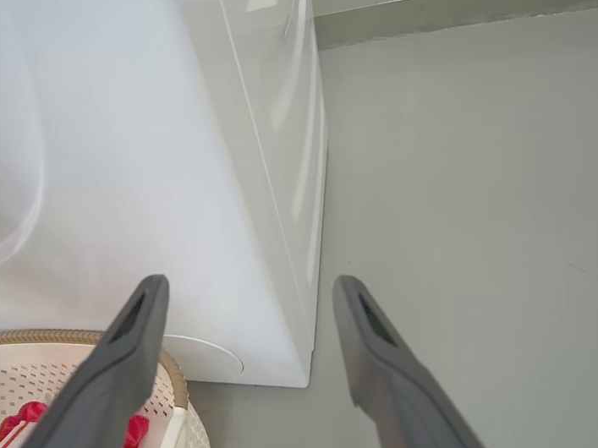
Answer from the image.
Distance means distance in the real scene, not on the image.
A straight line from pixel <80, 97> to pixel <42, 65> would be 2.0cm long.
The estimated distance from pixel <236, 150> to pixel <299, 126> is 20.7cm.
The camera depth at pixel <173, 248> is 26.1cm.
